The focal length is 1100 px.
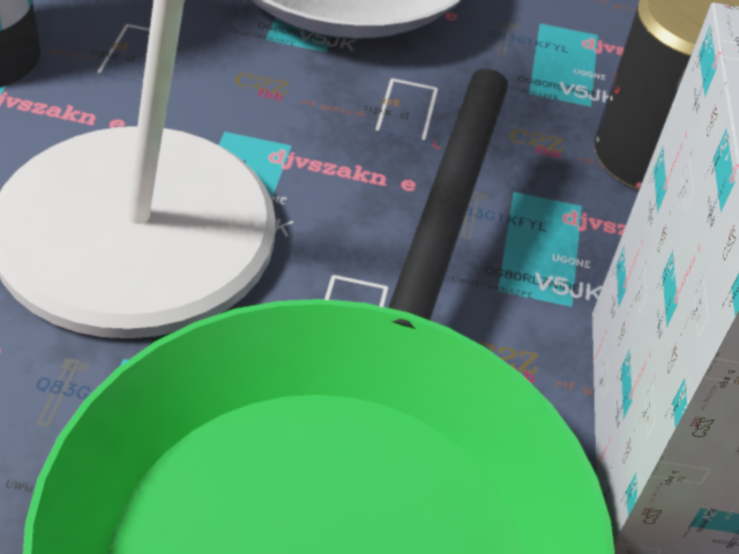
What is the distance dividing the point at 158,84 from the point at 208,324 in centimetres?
11.2

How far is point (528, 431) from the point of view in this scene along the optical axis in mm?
508

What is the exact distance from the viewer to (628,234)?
0.54m

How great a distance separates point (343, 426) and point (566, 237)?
0.629ft

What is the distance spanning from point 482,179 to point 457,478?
8.44 inches

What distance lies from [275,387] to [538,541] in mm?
146

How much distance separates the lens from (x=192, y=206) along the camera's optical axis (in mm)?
603

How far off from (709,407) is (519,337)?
0.631 feet

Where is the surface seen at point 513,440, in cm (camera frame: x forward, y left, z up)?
(51.4, -6.7, -7.6)

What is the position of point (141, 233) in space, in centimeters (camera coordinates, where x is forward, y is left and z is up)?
(58.6, 12.0, 2.3)

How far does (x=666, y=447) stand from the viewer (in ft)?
1.38

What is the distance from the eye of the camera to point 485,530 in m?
0.50

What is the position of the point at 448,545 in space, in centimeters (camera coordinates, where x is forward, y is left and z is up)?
(49.7, -3.6, -12.1)

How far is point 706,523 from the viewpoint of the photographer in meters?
0.46

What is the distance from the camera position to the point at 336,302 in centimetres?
53.2

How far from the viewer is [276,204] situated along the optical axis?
63.5 cm

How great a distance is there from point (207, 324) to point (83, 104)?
0.746ft

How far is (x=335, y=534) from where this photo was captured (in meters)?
0.49
